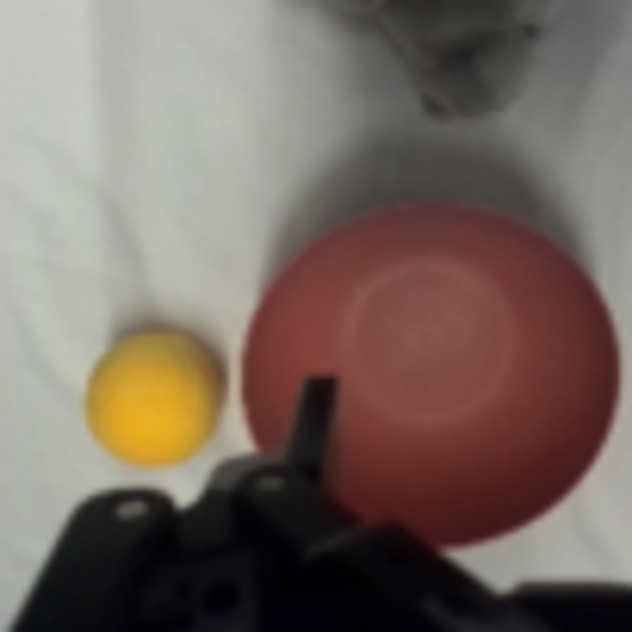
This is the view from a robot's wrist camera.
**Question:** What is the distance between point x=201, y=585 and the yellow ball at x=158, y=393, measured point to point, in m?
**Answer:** 0.282 meters.

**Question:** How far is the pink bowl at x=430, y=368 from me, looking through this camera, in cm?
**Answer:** 40.6 centimeters.

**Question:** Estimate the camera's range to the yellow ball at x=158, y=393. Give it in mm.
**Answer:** 378 millimeters.

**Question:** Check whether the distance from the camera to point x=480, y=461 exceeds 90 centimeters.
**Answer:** No.

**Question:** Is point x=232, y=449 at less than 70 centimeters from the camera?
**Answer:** Yes.

